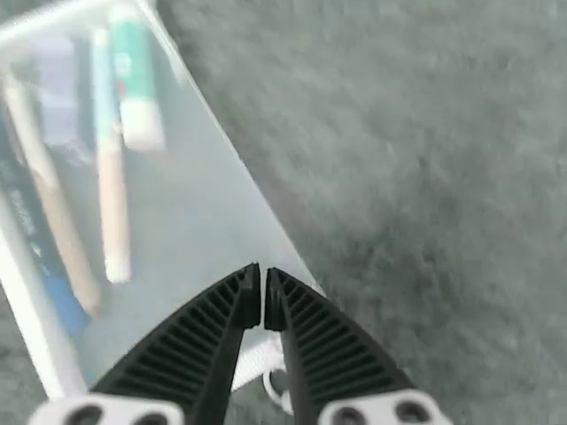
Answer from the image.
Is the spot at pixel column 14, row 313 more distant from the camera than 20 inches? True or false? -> False.
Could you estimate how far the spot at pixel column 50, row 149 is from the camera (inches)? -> 8.4 inches.
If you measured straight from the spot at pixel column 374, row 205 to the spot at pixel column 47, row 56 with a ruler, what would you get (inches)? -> 8.1 inches.
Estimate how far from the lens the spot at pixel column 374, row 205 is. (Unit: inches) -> 8.7 inches.
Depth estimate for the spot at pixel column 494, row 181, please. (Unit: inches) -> 8.9 inches.
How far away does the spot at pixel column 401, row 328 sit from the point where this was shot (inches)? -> 8.0 inches.
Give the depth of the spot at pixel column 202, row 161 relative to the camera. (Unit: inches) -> 8.8 inches.
